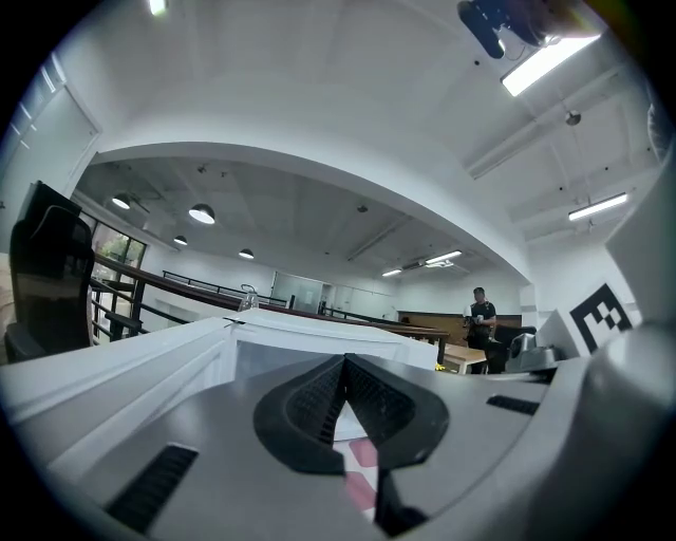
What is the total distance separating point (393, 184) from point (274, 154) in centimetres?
105.9

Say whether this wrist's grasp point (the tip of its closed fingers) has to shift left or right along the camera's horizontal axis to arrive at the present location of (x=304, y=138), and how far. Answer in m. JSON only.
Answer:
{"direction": "left", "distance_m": 0.322}

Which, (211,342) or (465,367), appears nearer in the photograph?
(211,342)

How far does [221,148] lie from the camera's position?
3.152 feet

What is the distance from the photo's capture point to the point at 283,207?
12.098 ft

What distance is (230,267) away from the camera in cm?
500.3

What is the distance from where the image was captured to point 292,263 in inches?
213.82

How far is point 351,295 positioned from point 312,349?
17.878 ft

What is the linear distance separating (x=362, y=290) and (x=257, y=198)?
4.468 meters

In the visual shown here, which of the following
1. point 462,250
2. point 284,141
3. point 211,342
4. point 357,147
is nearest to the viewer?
point 211,342

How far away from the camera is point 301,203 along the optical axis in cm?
347.6

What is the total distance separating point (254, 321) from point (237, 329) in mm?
31

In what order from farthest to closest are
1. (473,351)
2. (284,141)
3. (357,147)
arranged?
1. (473,351)
2. (357,147)
3. (284,141)

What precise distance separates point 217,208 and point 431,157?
17.451 ft

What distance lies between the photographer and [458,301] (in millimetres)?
4077

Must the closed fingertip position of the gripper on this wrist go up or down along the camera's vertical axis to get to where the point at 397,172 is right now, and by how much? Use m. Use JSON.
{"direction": "up", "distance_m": 1.045}

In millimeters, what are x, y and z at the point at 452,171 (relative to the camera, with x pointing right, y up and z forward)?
(1596, 1449, 1769)

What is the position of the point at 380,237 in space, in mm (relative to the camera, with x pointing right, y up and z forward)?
(1107, 990, 4254)

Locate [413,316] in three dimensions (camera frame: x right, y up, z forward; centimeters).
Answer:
(259.7, -154.4, 529.1)

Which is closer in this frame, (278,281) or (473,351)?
(473,351)

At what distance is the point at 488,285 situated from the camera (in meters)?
3.386

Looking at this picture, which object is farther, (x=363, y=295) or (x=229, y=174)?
(x=363, y=295)

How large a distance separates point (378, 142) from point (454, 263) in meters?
3.880

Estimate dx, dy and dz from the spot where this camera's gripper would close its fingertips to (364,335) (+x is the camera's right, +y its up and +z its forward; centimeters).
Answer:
(4.4, -7.8, 21.2)

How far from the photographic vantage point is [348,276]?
5813 mm

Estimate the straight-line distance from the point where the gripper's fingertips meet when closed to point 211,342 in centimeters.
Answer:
16.0

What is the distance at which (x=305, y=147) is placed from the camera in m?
1.123
